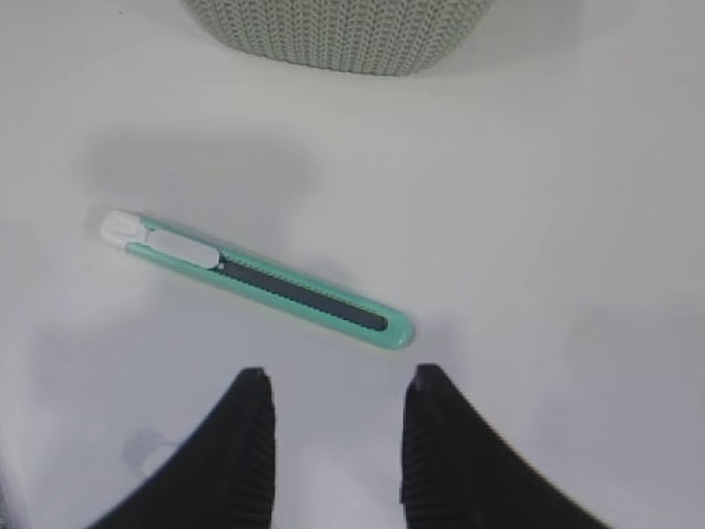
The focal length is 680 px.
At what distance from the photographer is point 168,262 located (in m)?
0.265

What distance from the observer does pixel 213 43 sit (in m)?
0.310

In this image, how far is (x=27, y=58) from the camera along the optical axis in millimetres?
301

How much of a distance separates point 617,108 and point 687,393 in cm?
12.9

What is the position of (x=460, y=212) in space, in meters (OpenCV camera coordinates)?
(0.046, -0.022, 0.291)

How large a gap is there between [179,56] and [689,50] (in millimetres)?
240

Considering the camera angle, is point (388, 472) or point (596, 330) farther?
point (596, 330)

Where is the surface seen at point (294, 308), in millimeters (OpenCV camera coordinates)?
(-23, 17, 266)

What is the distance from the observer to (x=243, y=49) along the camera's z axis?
0.997 feet

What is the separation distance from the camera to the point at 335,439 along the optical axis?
0.257 metres

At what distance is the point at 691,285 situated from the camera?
28.8cm

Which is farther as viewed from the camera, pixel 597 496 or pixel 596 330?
pixel 596 330

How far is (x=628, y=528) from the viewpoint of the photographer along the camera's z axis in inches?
10.06

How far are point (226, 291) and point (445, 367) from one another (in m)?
0.092

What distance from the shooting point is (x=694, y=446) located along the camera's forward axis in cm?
26.7

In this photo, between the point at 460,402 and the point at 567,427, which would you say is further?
the point at 567,427

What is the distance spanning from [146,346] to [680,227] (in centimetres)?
22.8
